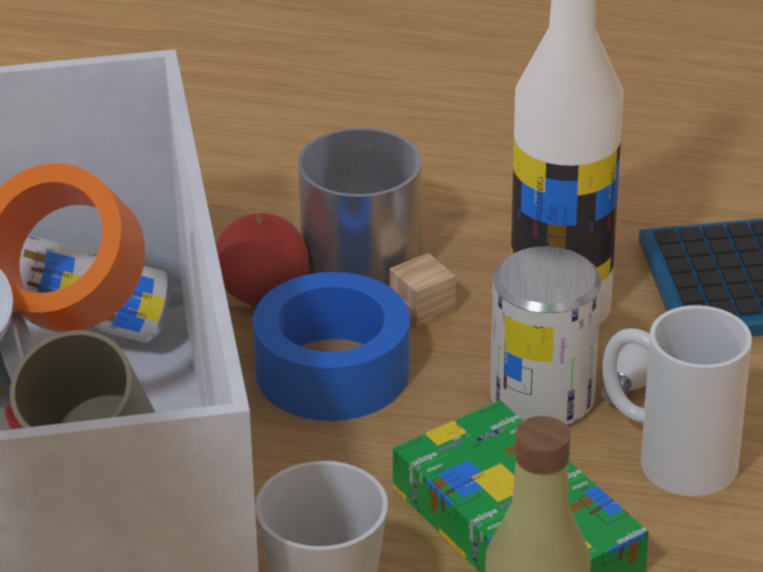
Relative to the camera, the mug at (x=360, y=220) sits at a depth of 1.75 metres.
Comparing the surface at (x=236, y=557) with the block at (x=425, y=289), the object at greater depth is the block at (x=425, y=289).
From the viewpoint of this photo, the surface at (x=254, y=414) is 1.69 metres away.
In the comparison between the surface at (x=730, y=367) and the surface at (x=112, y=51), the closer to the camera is the surface at (x=730, y=367).
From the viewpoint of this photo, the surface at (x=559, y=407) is 1.66 metres away.
